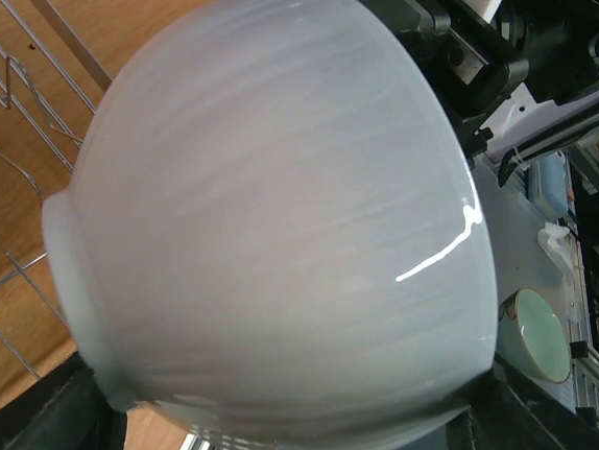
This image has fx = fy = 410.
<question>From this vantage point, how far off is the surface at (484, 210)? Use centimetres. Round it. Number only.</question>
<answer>72</answer>
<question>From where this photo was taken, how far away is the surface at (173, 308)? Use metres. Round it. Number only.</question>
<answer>0.06</answer>
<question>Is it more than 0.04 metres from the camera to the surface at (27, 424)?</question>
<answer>Yes</answer>
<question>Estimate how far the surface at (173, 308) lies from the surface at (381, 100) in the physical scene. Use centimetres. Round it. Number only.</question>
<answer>5</answer>
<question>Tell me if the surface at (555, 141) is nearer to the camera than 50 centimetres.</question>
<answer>No</answer>
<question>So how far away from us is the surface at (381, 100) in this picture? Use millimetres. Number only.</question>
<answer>62</answer>
